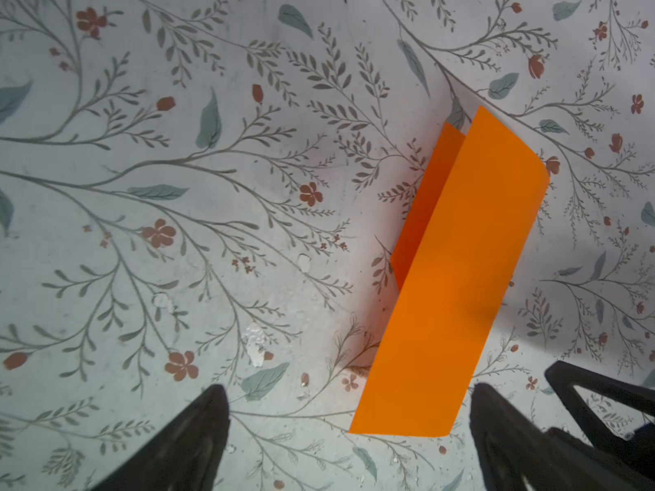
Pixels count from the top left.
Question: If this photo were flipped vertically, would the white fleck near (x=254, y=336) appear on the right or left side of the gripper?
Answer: Left

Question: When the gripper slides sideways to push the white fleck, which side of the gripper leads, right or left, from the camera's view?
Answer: Left

